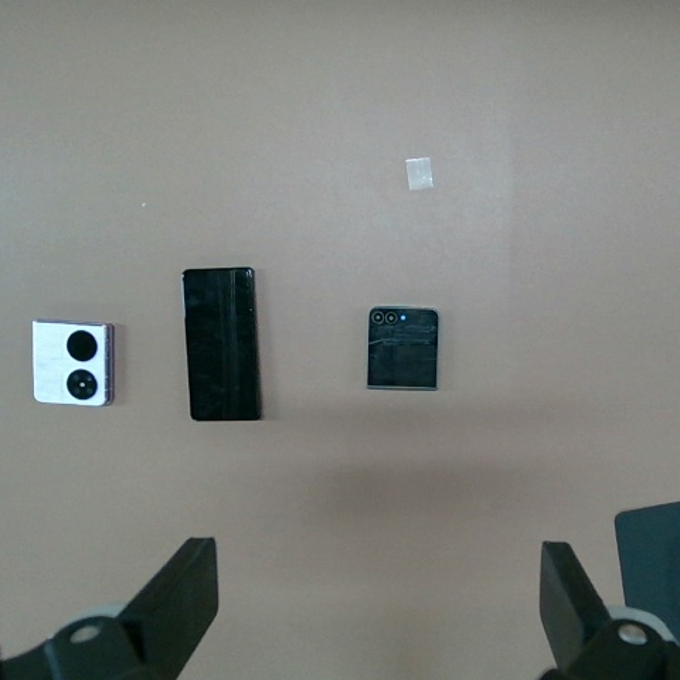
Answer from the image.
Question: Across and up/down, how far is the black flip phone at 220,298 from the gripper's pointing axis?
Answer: left 18.8 cm, up 7.6 cm

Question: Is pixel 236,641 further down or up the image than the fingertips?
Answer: down

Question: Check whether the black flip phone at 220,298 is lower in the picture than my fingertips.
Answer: no

